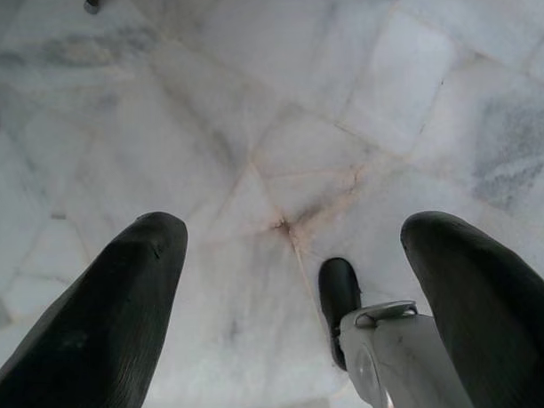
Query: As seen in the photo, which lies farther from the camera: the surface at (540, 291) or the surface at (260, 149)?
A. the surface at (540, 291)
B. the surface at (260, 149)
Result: B
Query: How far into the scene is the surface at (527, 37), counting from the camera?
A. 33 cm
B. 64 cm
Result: B
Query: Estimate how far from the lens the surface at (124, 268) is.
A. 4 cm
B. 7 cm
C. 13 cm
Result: B
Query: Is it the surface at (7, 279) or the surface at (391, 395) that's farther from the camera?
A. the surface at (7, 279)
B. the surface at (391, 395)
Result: A
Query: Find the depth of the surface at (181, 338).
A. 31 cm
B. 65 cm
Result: B
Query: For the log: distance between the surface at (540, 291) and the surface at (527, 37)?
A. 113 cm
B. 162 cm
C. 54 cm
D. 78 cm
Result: D
